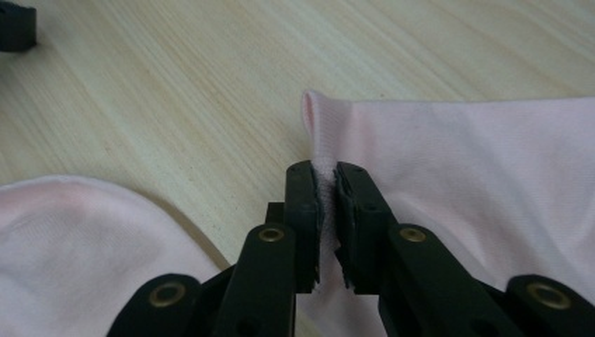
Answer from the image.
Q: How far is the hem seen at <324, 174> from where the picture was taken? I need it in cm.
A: around 9.5 cm
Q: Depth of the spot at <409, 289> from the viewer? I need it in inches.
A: around 2.3 in
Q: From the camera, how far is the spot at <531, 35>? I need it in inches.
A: around 5.0 in
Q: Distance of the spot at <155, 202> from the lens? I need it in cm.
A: around 12.3 cm
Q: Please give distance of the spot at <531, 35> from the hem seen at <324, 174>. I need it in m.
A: around 0.111 m
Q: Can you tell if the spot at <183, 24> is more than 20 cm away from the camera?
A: no
